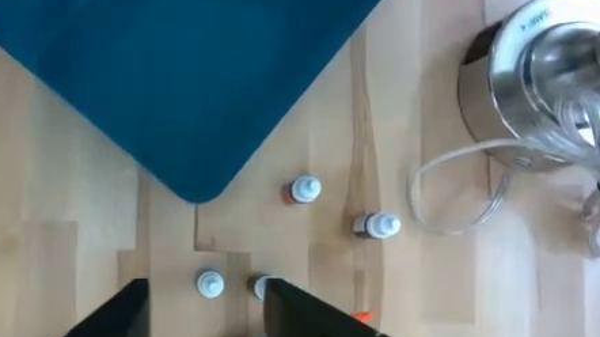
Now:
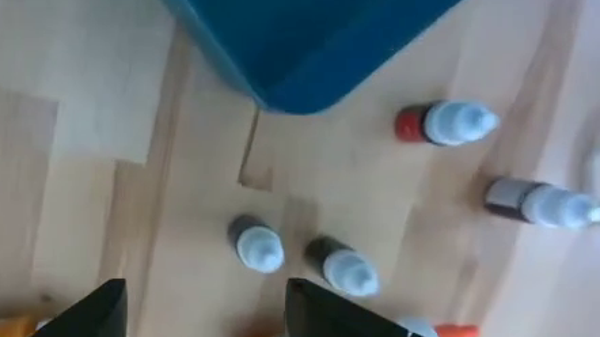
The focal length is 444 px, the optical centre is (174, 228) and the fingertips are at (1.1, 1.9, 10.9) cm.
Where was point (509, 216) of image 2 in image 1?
[370, 237]
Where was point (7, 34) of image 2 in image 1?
[43, 187]
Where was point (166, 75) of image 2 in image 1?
[138, 194]
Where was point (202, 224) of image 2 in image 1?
[178, 280]
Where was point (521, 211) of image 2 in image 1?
[368, 232]
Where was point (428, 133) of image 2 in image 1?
[294, 198]
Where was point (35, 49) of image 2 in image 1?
[61, 194]
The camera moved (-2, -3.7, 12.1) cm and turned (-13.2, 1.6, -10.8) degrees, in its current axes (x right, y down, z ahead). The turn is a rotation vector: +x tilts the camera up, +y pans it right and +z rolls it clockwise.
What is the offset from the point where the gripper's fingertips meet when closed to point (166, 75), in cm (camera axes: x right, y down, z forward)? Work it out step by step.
Match in image 1: (138, 194)
Lens distortion: small
Corrected for the turn = (138, 194) rotated by (13.2, -1.6, 10.8) degrees = (141, 80)
Parallax in x = 141 - 166 = -25 px
Pixels from centre = 141 - 174 = -33 px
Depth = (focal length × move right - pixels from centre × move ahead) / parallax = (444 × (-2) - (-33) × 12.1) / (-25) = (-888 - (-399.3)) / (-25) = -488.7 / (-25) = 19.5 cm
Right of the camera = (x - centre x) × depth / focal length = (166 - 174) × 19.5 / 444 = -0.4 cm
Down from the camera = (y - centre y) × depth / focal length = (75 - 228) × 19.5 / 444 = -6.7 cm
From the fingertips = (right, down, depth) - fingertips = (-0.4, -6.7, 19.5) - (1.1, 1.9, 10.9) = (-1.5, -8.6, 8.6) cm
Would closing now pinch that exact spot? no
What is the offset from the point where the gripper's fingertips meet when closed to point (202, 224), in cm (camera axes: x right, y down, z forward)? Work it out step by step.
Match in image 1: (178, 280)
Lens distortion: small
Corrected for the turn = (178, 280) rotated by (13.2, -1.6, 10.8) degrees = (165, 177)
Parallax in y = 177 - 224 = -47 px
Pixels from centre = 177 - 228 = -51 px
Depth = (focal length × move down - pixels from centre × move ahead) / parallax = (444 × (-3.7) - (-51) × 12.1) / (-47) = (-1642.8 - (-617.1)) / (-47) = -1025.7 / (-47) = 21.8 cm
Right of the camera = (x - centre x) × depth / focal length = (202 - 174) × 21.8 / 444 = 1.4 cm
Down from the camera = (y - centre y) × depth / focal length = (224 - 228) × 21.8 / 444 = -0.2 cm
From the fingertips = (right, down, depth) - fingertips = (1.4, -0.2, 21.8) - (1.1, 1.9, 10.9) = (0.3, -2.1, 10.9) cm
Would closing now pinch that exact spot? no
